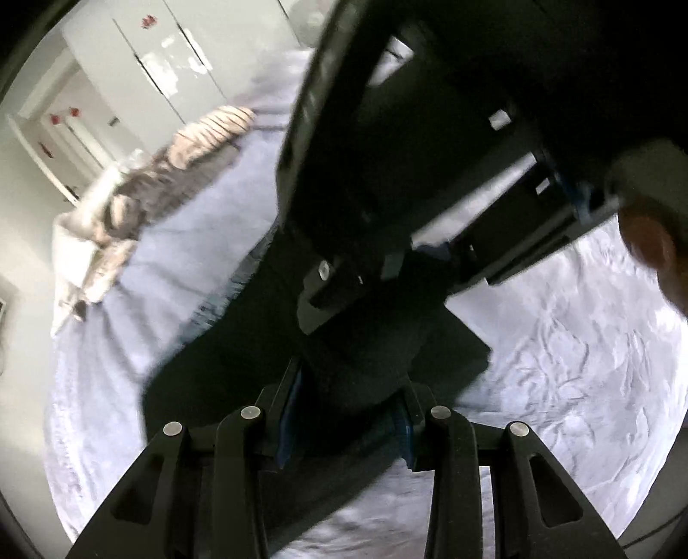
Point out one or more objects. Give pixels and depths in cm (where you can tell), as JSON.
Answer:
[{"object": "pale bed sheet", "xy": [558, 344], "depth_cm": 14.4}, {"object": "dark pants", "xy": [241, 344]}]

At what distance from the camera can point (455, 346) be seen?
162mm

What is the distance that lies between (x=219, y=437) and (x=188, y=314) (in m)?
0.293

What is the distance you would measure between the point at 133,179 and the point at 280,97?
43.0cm

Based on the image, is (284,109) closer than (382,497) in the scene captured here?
No

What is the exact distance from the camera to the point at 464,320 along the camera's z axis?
7.36 inches

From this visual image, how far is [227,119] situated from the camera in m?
0.494

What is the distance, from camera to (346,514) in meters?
0.145

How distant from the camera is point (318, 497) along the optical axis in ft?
0.402

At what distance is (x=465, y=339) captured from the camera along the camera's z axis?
0.162 metres

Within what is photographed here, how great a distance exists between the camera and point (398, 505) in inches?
5.47

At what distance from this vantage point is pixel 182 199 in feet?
1.658

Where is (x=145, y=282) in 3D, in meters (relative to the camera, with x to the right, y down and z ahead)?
(-0.360, -0.015, 0.376)

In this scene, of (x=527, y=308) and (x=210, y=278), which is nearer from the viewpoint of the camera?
(x=527, y=308)

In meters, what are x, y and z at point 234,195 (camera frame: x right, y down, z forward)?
(-0.194, -0.168, 0.413)

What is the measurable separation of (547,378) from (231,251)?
0.369 meters

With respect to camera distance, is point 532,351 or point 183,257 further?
point 183,257

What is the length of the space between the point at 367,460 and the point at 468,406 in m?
0.079
